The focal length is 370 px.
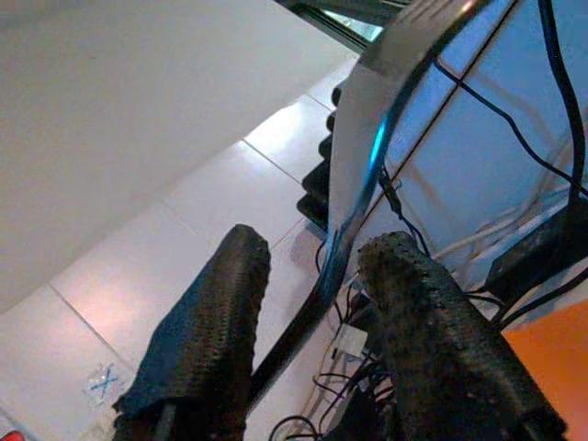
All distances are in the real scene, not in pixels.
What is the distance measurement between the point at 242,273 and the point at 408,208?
0.495m

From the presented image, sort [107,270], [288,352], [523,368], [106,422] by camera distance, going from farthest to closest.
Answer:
[107,270] > [106,422] > [288,352] > [523,368]

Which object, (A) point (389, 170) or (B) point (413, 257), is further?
(A) point (389, 170)

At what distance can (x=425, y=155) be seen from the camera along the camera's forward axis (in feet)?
1.500

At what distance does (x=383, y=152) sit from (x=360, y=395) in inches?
18.16

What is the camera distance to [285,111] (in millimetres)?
1068

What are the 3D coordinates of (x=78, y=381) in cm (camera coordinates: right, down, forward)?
(-40.2, 31.2, 67.4)

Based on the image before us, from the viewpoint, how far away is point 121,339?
2.362 ft

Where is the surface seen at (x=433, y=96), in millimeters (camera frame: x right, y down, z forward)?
(150, -128, 392)

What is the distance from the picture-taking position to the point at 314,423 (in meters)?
0.651

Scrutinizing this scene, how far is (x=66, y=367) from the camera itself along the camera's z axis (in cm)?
68.4

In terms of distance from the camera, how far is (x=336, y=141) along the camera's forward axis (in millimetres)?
90

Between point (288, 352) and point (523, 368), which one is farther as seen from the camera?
point (288, 352)

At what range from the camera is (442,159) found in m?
0.445

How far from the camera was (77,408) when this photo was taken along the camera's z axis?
2.143 ft

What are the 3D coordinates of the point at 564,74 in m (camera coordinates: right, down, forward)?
(0.186, -0.096, 0.250)

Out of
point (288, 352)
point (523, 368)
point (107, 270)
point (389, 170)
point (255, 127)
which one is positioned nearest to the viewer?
point (523, 368)

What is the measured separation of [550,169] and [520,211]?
3.01 inches

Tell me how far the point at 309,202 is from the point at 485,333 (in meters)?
0.805

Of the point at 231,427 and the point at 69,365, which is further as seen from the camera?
the point at 69,365

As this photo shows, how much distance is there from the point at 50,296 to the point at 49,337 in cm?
8.5

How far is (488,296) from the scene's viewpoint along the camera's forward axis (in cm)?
47.8
